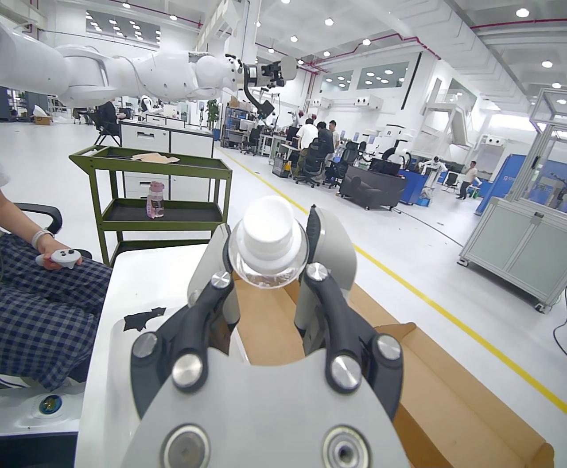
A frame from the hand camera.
Camera-wise, the spot at pixel column 201, row 168 or the spot at pixel column 120, row 419, which is closer? In the comparison between the spot at pixel column 201, row 168 and the spot at pixel column 120, row 419, the closer to the camera is the spot at pixel column 120, row 419.
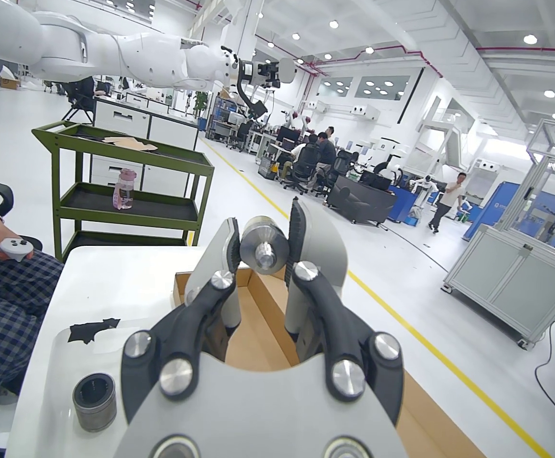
Camera-wise, the spot at pixel column 387, row 112 or the spot at pixel column 463, row 403, which is closer? In the comparison between the spot at pixel column 387, row 112 and the spot at pixel column 463, row 403, the closer to the camera is the spot at pixel column 463, row 403.
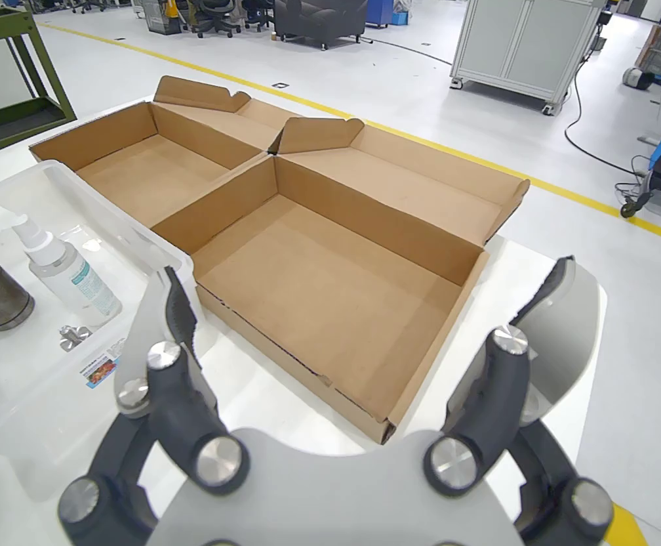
Camera-wise, the spot at pixel column 660, row 367 or the spot at pixel column 235, row 395, which is closer? In the comparison between the spot at pixel column 660, row 367 and the spot at pixel column 235, row 395, the closer to the camera is the spot at pixel column 235, row 395.
